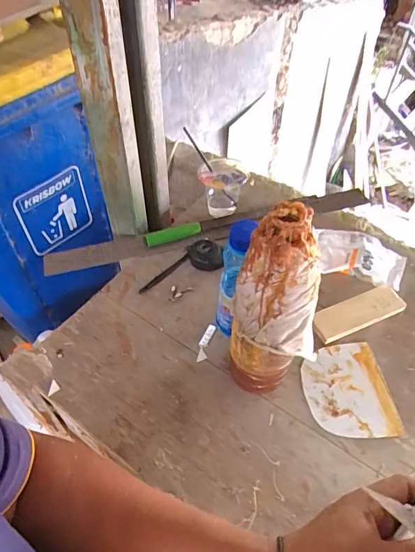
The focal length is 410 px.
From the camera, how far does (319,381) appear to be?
0.615 m

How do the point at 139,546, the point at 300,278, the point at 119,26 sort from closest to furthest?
the point at 139,546 → the point at 300,278 → the point at 119,26

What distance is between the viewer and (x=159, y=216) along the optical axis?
860mm

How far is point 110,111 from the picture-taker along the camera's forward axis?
634 millimetres

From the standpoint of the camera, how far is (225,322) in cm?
62.9

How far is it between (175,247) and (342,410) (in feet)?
1.345

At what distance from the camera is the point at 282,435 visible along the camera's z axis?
0.562m

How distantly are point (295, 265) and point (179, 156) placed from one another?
1.058 meters

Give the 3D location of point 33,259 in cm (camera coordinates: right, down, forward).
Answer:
(-48.1, -4.3, 111.0)

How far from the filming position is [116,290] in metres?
0.720

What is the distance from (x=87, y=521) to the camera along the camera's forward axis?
10.93 inches

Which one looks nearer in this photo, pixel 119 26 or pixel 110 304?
pixel 119 26

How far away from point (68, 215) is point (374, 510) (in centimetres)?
105.7

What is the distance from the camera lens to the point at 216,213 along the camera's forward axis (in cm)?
85.5

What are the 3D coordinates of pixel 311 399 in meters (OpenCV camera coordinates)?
(0.151, 0.181, 0.596)

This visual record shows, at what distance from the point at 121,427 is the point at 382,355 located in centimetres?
41.5

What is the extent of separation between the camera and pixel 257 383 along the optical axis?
56.8 cm

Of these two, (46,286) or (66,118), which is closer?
(66,118)

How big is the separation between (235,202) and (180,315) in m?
0.296

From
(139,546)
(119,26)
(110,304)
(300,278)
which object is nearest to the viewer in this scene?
(139,546)

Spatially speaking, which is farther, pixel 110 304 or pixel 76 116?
pixel 76 116

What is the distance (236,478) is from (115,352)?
260mm

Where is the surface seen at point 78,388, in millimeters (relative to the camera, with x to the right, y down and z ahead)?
(-196, 172, 597)
